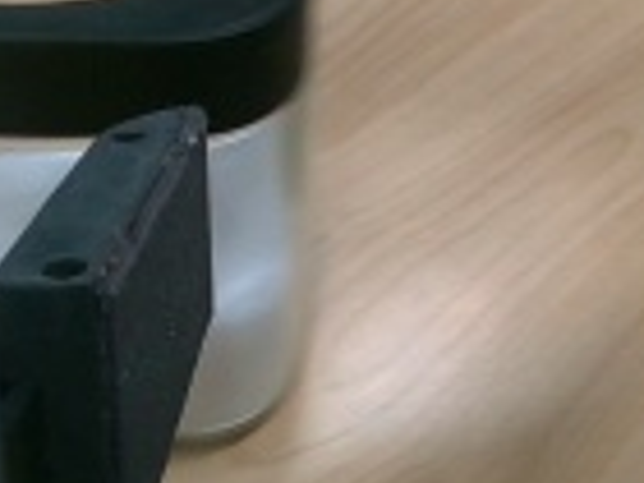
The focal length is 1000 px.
* **the jar near [57, 108] ↔ point [568, 296] distance:** 116 mm.
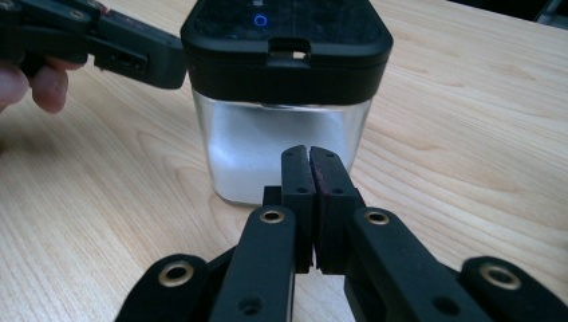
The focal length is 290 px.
* **the container near [286, 101] ↔ point [533, 212] distance:** 155 mm.
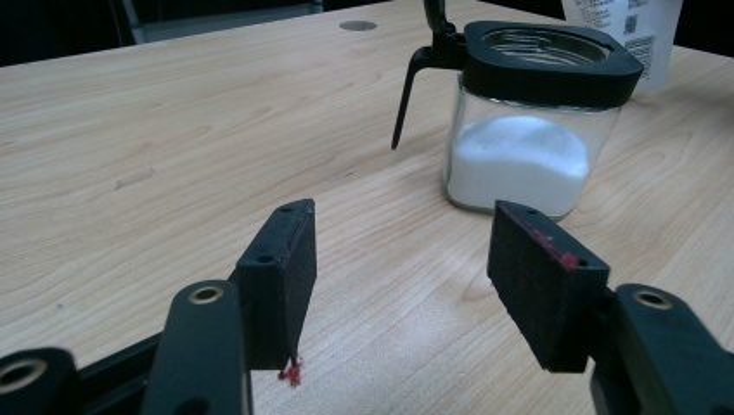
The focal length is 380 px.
* **the jar near [521, 146] ↔ point [61, 47] distance:** 1534 mm.
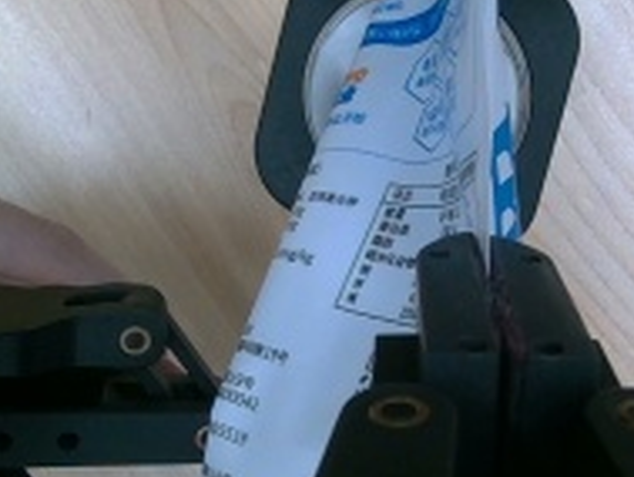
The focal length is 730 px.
* **the black-rimmed cup near [296, 55] ↔ point [464, 401] distance:** 125 mm.
